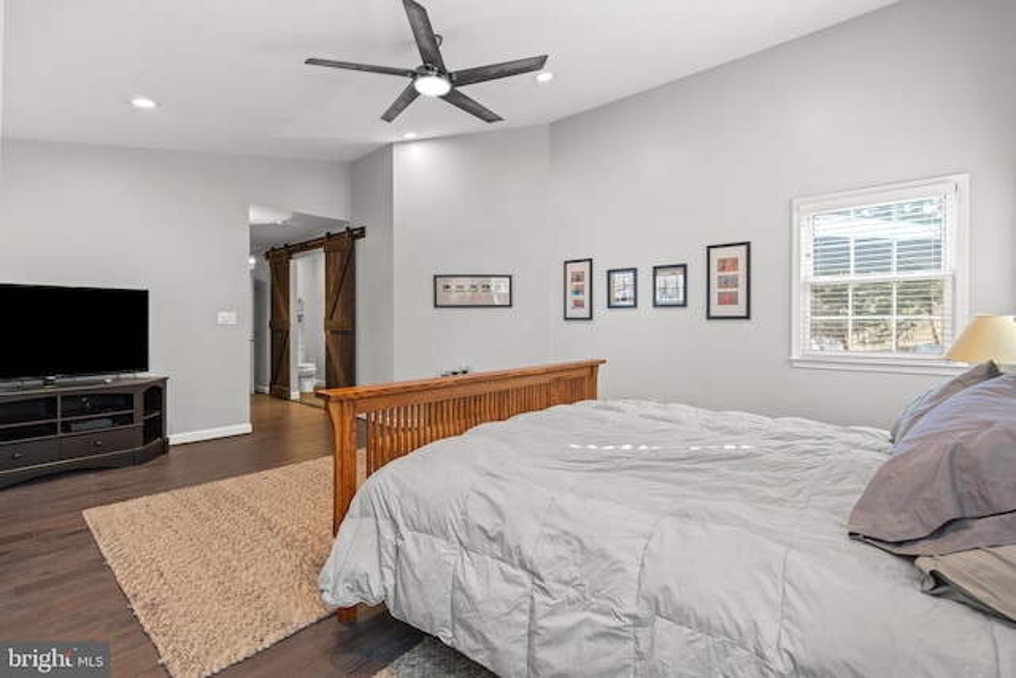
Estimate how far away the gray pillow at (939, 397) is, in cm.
182.6
